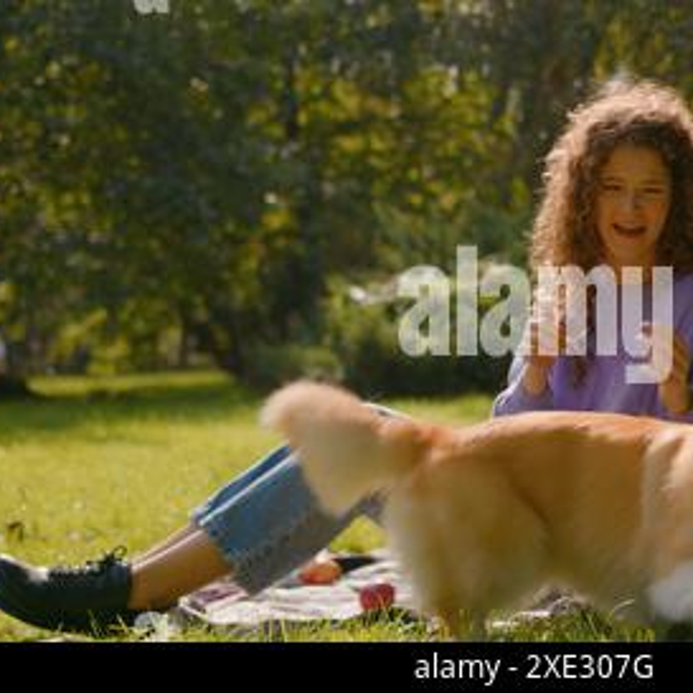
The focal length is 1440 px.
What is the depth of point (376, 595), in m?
4.477
